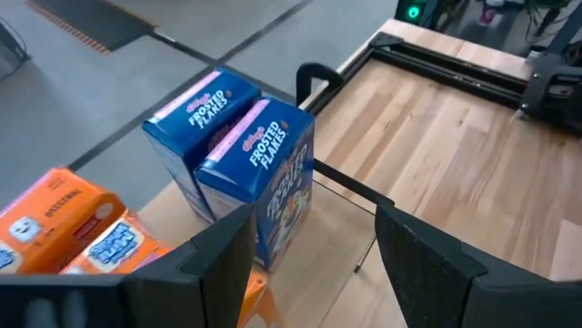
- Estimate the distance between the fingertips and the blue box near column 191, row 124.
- Approx. 4.3 inches.
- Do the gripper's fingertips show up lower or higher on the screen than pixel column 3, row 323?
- Higher.
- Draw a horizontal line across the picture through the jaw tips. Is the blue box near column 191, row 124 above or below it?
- Above.
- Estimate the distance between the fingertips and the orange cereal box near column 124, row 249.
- Approx. 3.6 inches.
